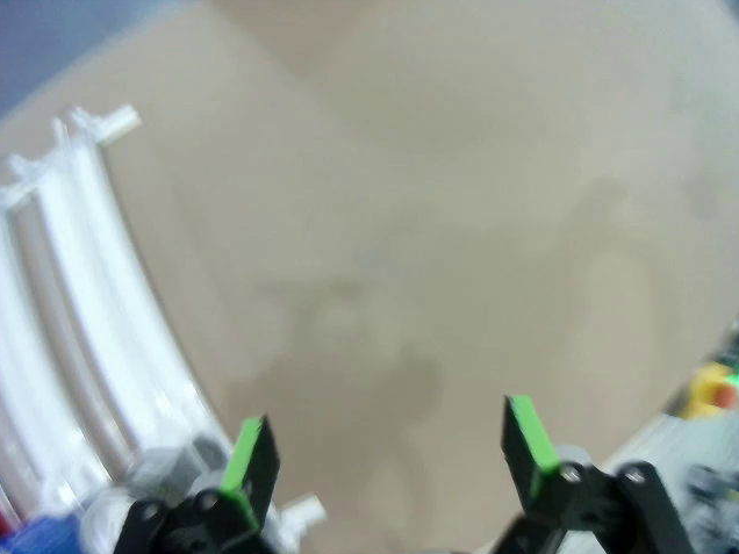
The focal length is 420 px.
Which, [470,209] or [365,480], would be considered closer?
[365,480]

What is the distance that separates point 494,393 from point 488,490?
0.285 feet

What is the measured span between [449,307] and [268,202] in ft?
0.53

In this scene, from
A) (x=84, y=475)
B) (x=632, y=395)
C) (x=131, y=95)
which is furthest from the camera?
(x=632, y=395)

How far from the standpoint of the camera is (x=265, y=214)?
31.0 centimetres

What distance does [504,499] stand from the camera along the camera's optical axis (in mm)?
315

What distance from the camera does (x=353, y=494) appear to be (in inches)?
11.79

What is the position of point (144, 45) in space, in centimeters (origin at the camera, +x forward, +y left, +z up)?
(31.0, 20.8, 21.7)

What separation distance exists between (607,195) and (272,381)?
339 mm

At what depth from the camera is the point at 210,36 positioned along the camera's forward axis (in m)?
0.32

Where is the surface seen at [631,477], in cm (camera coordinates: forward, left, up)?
(8.2, -6.5, -4.9)

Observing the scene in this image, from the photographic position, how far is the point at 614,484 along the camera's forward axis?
8.5 centimetres

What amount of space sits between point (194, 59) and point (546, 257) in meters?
0.35

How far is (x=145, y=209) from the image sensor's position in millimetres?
299

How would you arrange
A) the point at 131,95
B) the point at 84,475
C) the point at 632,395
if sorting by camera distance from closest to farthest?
the point at 84,475
the point at 131,95
the point at 632,395

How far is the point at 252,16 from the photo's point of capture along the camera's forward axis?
1.064 ft

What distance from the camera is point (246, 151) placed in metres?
0.31

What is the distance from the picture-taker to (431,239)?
0.32 metres

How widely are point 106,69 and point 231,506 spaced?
0.39 metres

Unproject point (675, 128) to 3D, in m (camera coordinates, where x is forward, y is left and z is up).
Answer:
(0.373, -0.350, 0.177)

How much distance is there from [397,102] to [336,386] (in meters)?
0.23

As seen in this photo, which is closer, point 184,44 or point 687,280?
point 184,44
